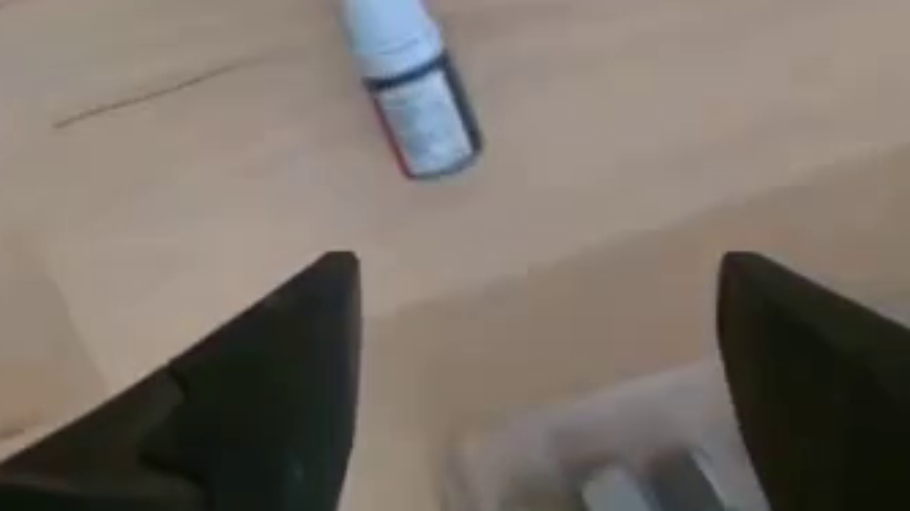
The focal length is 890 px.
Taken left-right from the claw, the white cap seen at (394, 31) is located 1.9 cm to the left.
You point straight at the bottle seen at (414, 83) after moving 1.5 cm to the left and 0.7 cm up.
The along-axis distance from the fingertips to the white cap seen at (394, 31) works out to 7.1 cm.
